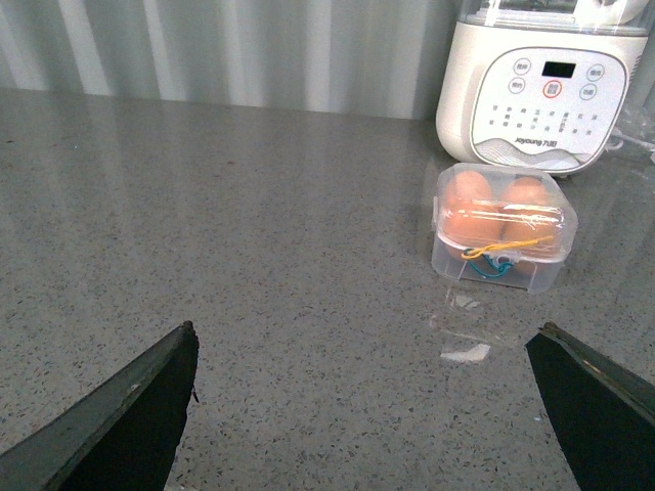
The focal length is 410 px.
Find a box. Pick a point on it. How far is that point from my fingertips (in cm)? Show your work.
Where the fingertips would meet: pixel (362, 337), depth ~ 10.2 cm
Box: pixel (505, 227), depth ~ 30.0 cm
Ahead = object depth - fingertip depth = 30.0 - 10.2 = 19.8 cm
Right of the fingertips ~ 12.2 cm
Down from the fingertips ~ -3.9 cm
Straight-line distance = sqrt(ahead**2 + right**2 + down**2) = sqrt(19.8**2 + 12.2**2 + (-3.9)**2) = 23.6 cm
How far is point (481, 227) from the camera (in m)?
0.30
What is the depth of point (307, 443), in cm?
20.4
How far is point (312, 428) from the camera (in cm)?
21.1
